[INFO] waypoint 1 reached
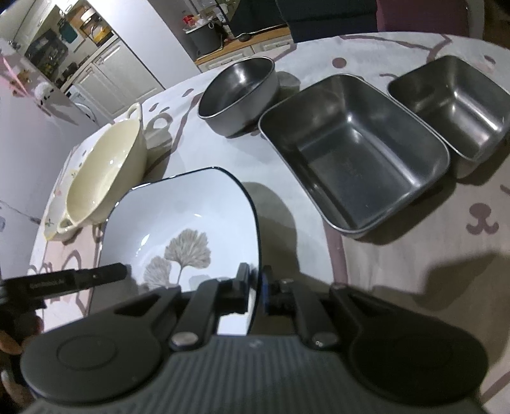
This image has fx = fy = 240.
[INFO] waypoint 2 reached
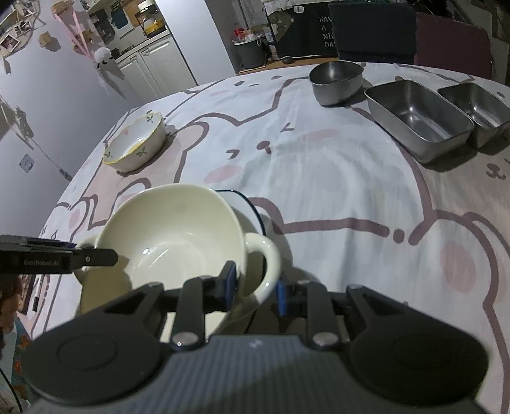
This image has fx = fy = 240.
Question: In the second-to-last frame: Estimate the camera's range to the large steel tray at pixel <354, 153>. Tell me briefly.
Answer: 22.0 cm, roughly.

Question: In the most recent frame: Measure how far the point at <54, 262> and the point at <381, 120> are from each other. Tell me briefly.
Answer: About 37.8 cm, straight-line.

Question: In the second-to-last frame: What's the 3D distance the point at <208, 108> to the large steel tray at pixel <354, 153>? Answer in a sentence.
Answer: My estimate is 19.6 cm.

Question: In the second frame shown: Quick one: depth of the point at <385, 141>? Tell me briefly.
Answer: 25.5 cm from the camera.

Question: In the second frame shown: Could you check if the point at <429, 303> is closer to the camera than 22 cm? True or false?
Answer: True.

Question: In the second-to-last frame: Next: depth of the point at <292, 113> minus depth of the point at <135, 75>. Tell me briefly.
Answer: -163.6 cm, approximately.

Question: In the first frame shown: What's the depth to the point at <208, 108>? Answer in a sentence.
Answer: It's roughly 29.1 cm from the lens.

